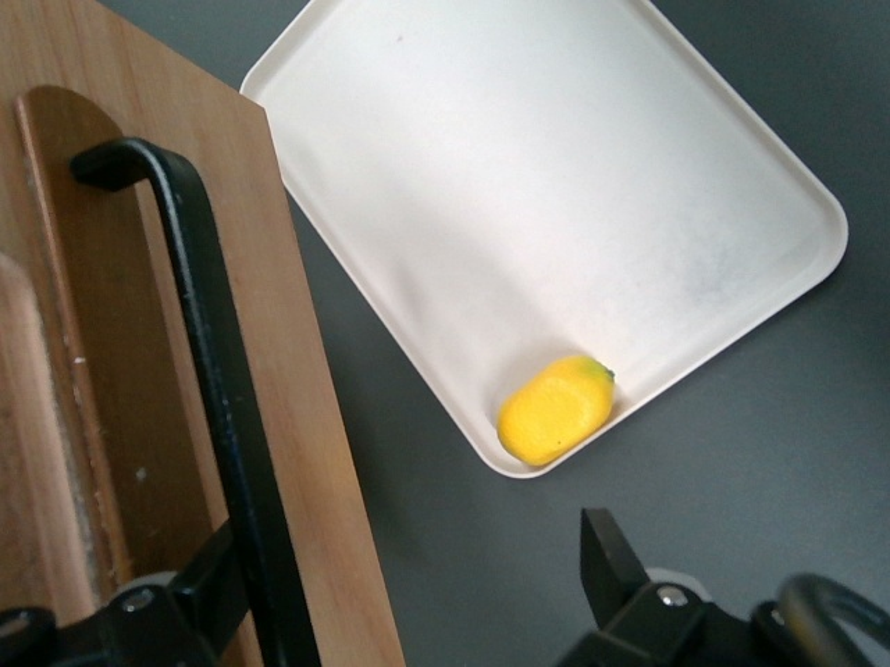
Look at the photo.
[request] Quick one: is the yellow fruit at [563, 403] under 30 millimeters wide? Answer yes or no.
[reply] No.
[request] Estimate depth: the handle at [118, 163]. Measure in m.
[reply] Approximately 0.136 meters.
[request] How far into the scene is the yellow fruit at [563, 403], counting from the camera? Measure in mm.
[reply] Approximately 322 millimeters.
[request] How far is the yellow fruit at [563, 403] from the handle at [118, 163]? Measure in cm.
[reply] Approximately 25.5 centimeters.
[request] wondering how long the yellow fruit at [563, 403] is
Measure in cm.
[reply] Approximately 7.9 centimeters.
